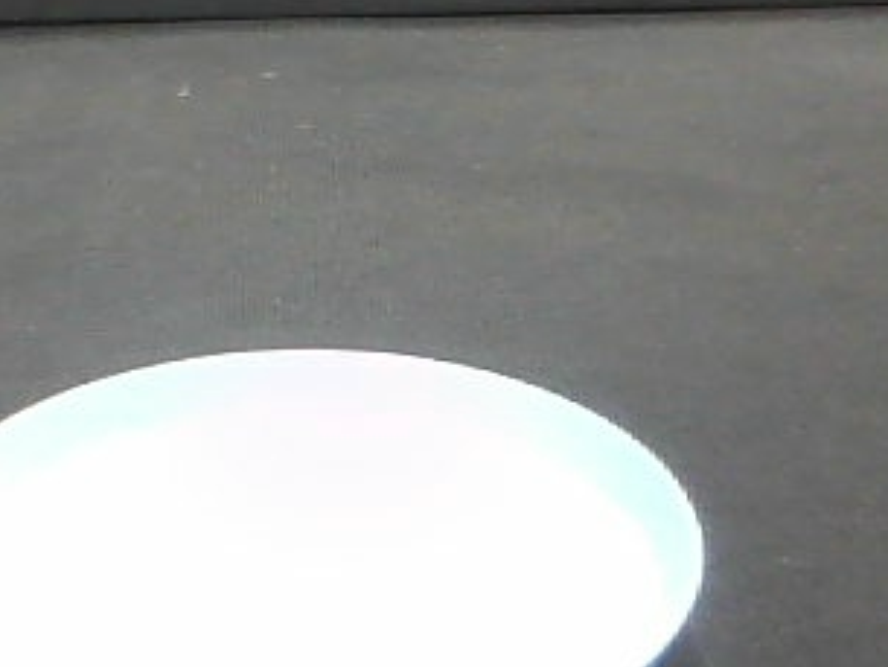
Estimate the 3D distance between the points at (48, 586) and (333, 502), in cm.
7.7
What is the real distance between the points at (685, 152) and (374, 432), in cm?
33.8
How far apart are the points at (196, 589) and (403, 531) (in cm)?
5.7
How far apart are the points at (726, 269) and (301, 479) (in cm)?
23.8
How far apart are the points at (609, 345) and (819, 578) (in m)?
0.146
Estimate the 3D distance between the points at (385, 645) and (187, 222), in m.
0.324
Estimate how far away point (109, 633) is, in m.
0.322
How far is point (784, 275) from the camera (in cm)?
53.9
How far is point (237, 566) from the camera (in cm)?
34.5
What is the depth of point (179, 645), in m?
0.315
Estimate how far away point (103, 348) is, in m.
0.482
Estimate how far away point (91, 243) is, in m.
0.583
